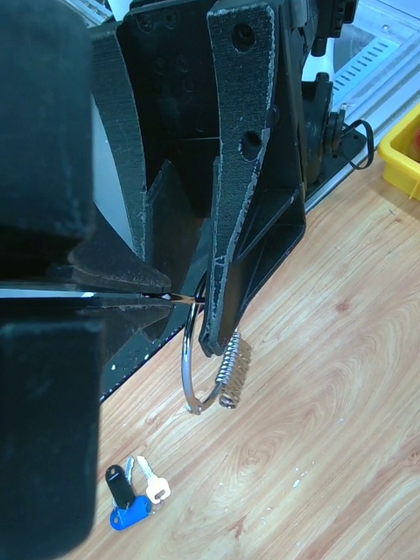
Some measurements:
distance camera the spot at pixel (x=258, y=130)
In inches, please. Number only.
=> 5.1
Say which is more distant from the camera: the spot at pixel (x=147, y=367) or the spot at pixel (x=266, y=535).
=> spot at pixel (x=147, y=367)
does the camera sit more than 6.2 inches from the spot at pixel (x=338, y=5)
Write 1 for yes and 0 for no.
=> 1
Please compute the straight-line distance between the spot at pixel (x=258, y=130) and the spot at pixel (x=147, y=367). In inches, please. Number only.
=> 14.8
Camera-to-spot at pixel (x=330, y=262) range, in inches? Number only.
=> 18.0
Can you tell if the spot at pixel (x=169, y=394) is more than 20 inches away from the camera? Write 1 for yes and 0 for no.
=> 0
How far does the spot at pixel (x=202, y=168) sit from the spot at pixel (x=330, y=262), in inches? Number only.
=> 12.7
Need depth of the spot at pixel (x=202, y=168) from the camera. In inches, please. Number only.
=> 6.8
